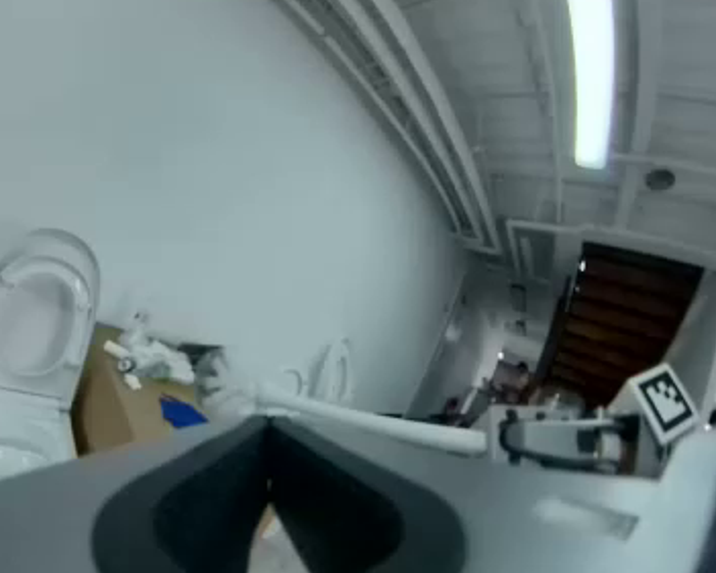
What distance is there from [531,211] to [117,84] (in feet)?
12.193

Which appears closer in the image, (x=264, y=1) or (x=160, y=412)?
(x=160, y=412)

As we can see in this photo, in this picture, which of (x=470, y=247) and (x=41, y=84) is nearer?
(x=41, y=84)

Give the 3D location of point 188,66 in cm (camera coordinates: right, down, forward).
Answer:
(-68.5, -99.2, 102.6)

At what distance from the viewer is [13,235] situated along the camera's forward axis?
636 millimetres

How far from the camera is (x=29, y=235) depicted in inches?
21.57

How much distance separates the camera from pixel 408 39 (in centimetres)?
143.7

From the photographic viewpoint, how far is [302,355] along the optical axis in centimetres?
204.4

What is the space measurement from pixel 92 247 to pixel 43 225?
0.213m

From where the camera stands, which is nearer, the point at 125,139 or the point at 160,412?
the point at 160,412

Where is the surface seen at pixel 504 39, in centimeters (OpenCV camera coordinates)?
(101.9, -148.5, 162.6)

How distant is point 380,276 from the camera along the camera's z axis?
2.643 meters

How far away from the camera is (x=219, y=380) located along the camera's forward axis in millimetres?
293

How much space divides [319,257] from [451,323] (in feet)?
10.081

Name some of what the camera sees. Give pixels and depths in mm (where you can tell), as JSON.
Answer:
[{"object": "toilet", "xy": [19, 351], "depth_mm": 554}, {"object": "brush handle", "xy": [372, 425]}]

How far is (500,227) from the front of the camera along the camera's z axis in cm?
369.1

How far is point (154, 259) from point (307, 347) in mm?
1206

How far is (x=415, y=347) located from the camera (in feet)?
11.921
